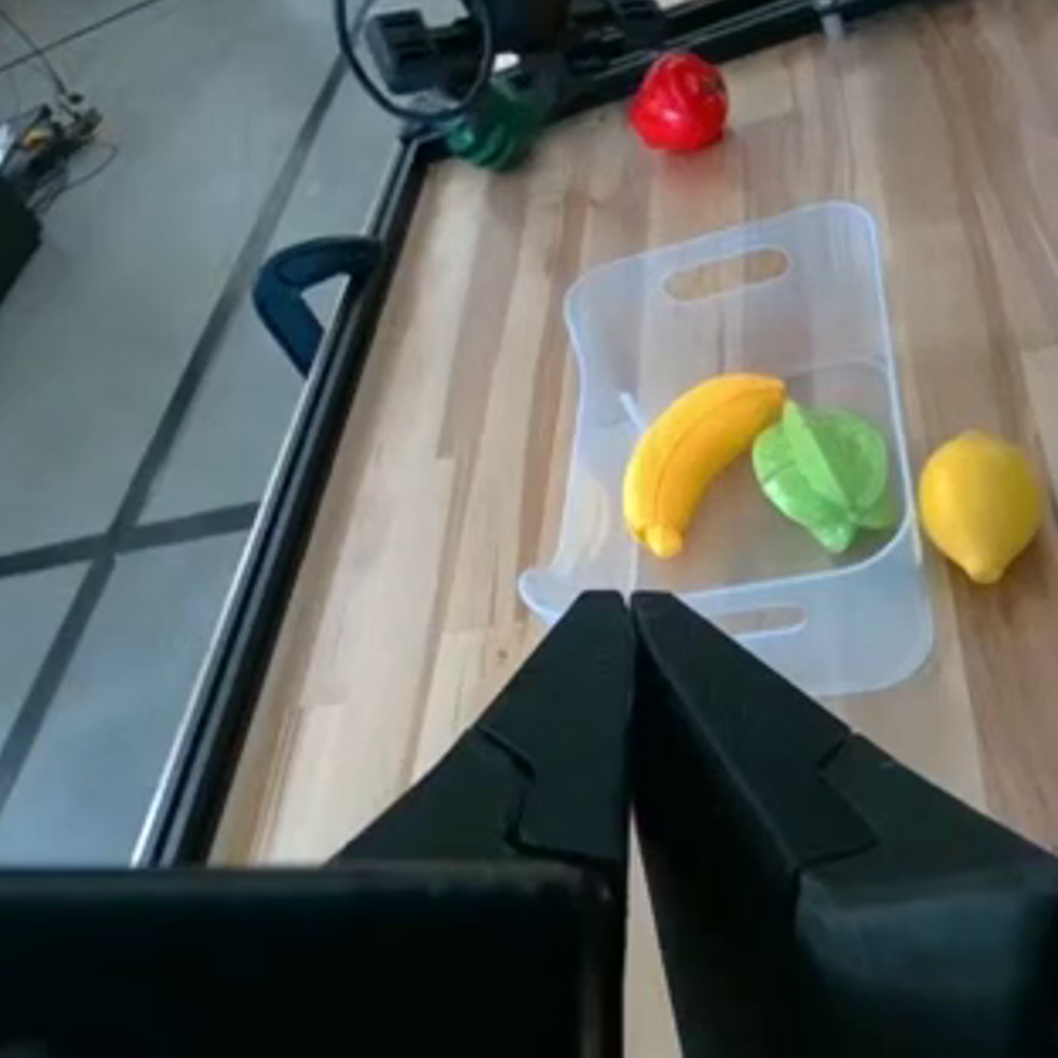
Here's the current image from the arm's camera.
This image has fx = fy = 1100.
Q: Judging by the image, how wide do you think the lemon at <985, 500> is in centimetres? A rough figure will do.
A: The lemon at <985, 500>: about 4 cm.
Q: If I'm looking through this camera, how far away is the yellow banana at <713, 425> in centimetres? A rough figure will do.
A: That's 47 cm.
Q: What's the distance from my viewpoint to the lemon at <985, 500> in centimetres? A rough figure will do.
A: It's 39 cm away.
